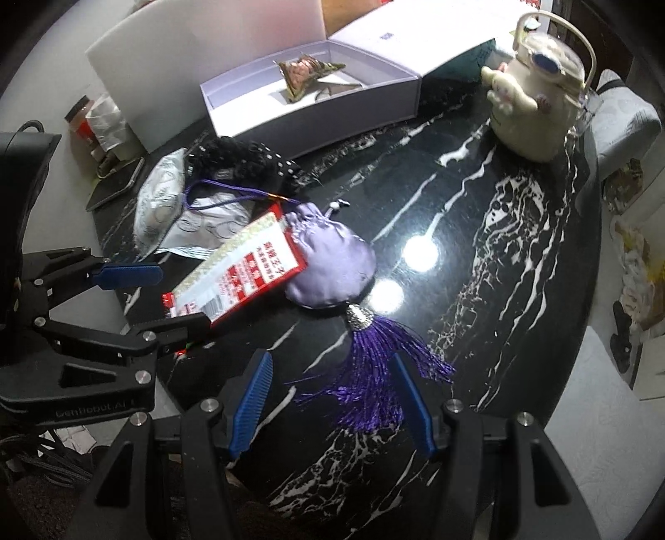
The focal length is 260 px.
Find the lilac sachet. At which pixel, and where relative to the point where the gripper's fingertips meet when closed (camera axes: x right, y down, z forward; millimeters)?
(328,270), offset (-2, -46, 23)

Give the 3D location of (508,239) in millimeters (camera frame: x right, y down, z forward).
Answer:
(151, -41, 177)

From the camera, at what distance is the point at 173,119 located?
0.910ft

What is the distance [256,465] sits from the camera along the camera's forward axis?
0.463 ft

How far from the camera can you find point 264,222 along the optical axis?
167 mm

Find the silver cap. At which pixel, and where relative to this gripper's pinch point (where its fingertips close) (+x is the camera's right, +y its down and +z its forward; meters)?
(360, 318), offset (0.019, -0.016, 0.035)

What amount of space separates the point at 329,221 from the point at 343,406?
4.63 inches

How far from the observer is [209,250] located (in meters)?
0.184

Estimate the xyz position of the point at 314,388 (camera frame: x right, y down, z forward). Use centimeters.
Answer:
(-1.1, 6.6, 15.7)

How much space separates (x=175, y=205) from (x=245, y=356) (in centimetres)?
13.3

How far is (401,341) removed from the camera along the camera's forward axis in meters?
0.158

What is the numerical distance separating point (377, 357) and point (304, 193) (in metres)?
0.148

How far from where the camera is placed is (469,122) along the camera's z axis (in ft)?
0.762

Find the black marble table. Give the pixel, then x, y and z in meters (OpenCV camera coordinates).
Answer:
(478, 249), at (0.117, -0.029, 0.177)

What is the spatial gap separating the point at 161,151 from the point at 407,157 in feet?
1.164

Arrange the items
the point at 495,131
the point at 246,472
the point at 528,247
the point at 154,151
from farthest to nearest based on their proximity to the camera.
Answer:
the point at 154,151 > the point at 495,131 > the point at 528,247 > the point at 246,472

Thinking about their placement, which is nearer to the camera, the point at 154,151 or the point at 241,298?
the point at 241,298

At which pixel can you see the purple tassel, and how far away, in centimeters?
(374, 366), 15.6 centimeters

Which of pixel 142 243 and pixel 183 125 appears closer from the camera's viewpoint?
pixel 142 243

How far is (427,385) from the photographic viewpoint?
3.43 inches

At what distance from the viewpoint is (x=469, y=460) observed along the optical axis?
4.9 centimetres
